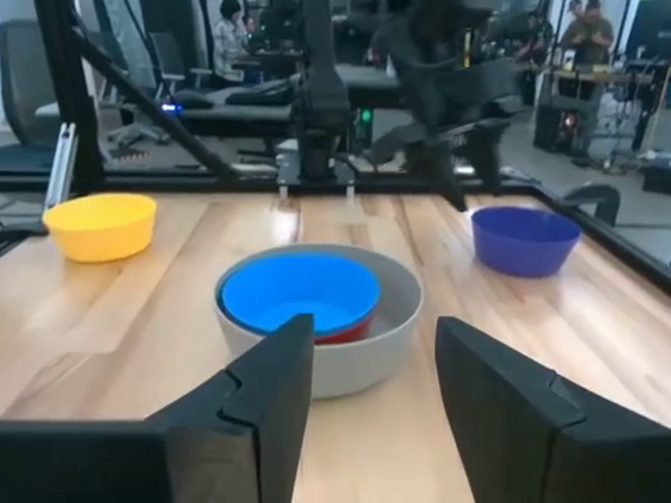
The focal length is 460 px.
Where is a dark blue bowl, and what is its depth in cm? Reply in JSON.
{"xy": [505, 242], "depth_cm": 48.7}
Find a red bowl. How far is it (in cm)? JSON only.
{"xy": [352, 334], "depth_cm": 31.6}
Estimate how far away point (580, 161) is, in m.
4.162
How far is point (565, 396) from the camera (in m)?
0.066
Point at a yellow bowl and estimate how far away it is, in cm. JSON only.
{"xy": [91, 243], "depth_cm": 48.7}
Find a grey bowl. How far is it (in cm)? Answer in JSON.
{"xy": [352, 363], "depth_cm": 30.3}
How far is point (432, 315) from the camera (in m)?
0.431
